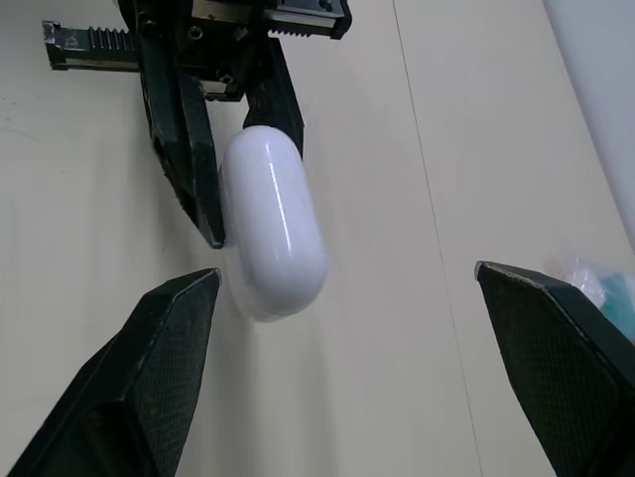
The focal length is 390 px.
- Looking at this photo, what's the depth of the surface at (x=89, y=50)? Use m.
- around 0.119 meters
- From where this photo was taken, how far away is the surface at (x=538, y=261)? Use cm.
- around 42.2 centimeters
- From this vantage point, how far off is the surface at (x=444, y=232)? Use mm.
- around 356 millimeters
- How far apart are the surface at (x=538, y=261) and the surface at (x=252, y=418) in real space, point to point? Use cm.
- around 35.6 centimeters
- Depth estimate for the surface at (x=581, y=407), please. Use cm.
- around 6.3 centimeters
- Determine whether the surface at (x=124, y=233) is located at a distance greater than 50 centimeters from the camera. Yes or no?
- no
